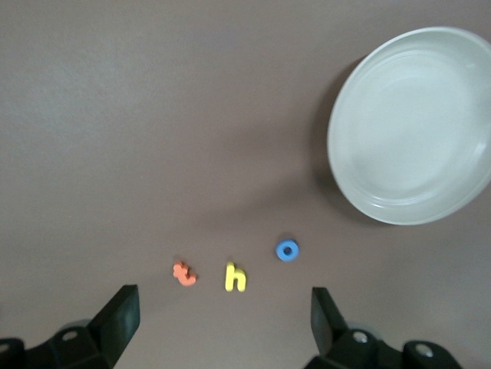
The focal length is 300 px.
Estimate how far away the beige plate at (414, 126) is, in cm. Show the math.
Actual size ≈ 19.6 cm
Edges: (408, 32), (408, 224)
Size in the image = 224 − 32 = 192 px
Distance from the camera = focal length × actual size / size in the image = 300 × 19.6 / 192 = 30.6 cm
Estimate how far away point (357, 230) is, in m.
0.351
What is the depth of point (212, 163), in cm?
31.5
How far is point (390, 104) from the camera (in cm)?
31.0
